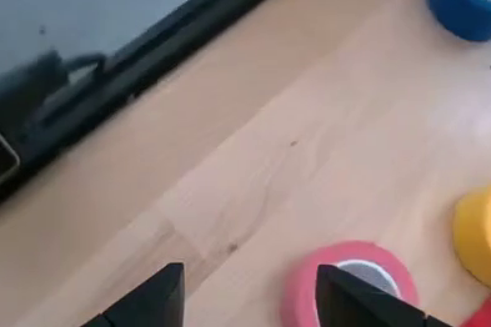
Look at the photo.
Input: Looking at the picture, are the fingertips to the right or to the left of the pink tape @ (306, 291)?
Output: left
Input: If the gripper moves 200 millimetres straight forward, do its fingertips undershoot the position level with the pink tape @ (306, 291)?
Output: no
